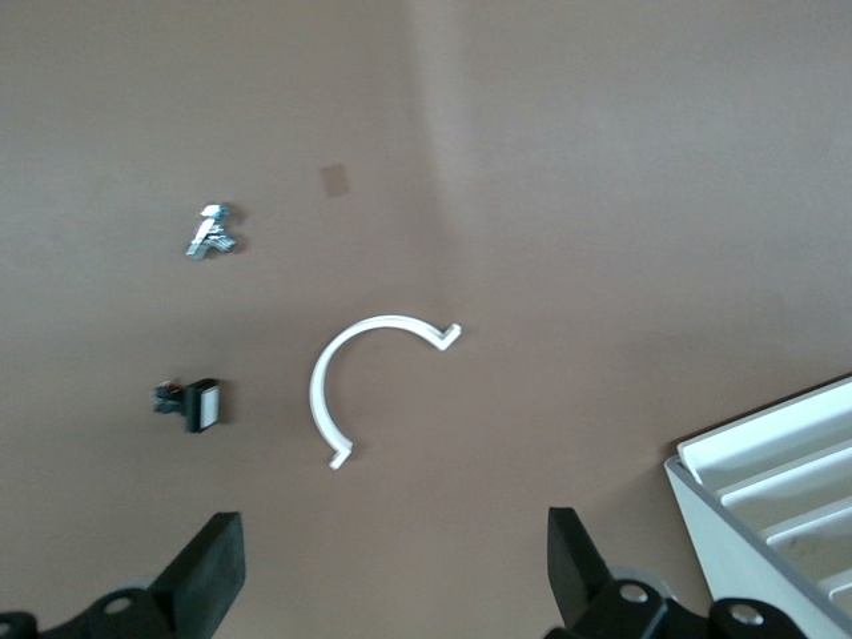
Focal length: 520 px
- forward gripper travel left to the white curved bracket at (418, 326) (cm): 37
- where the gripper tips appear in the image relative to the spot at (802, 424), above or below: below
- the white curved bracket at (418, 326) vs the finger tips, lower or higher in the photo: higher
